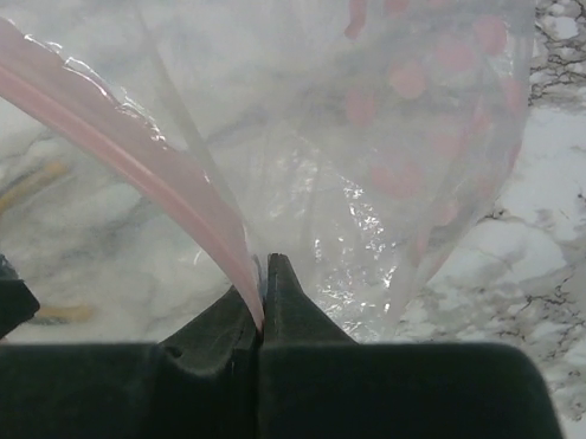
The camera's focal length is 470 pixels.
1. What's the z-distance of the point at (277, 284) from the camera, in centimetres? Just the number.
11.8
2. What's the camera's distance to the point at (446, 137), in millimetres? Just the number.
348
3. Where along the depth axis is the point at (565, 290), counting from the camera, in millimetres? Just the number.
346
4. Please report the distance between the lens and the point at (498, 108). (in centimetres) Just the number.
35.8
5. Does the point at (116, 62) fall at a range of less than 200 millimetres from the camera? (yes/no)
no
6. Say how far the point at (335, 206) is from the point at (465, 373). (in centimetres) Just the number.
30.7
